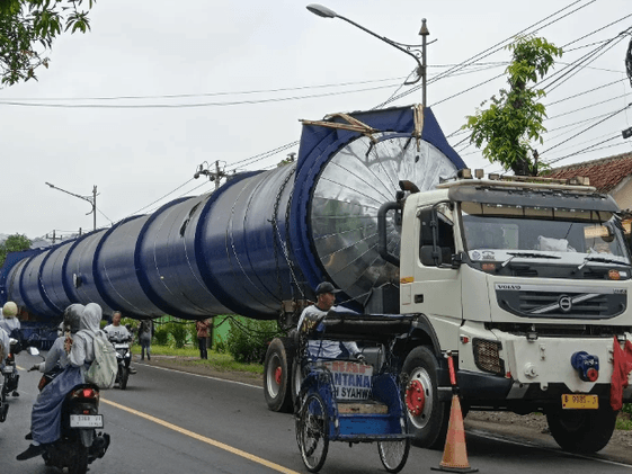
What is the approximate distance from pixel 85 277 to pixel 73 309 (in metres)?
18.7

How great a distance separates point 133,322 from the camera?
46.6m

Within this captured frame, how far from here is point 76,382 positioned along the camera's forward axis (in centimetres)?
852

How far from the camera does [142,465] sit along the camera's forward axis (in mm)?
9253

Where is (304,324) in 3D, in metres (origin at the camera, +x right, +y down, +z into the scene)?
(-0.11, 0.88, 9.51)

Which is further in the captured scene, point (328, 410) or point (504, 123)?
point (504, 123)

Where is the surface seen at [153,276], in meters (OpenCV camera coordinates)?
(-3.61, 0.88, 21.04)

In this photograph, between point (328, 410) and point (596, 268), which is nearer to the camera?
point (328, 410)

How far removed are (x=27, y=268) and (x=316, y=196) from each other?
956 inches

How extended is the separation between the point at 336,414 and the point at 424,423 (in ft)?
7.60

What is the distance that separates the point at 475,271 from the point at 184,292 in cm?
1032

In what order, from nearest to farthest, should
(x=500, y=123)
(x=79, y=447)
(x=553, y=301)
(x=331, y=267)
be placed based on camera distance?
(x=79, y=447) < (x=553, y=301) < (x=331, y=267) < (x=500, y=123)

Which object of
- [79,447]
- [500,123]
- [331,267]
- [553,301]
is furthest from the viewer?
[500,123]

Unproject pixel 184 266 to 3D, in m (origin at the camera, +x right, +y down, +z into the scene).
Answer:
(-2.61, 0.58, 18.74)

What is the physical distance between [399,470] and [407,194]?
521 centimetres

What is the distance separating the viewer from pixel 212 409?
564 inches

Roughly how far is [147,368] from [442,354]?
609 inches

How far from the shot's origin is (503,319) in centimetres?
985

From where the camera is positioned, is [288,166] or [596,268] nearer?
[596,268]

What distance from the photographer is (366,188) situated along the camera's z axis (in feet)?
43.7

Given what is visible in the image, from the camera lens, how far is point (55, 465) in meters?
8.59

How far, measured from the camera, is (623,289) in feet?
33.9

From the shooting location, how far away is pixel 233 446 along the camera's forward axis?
409 inches
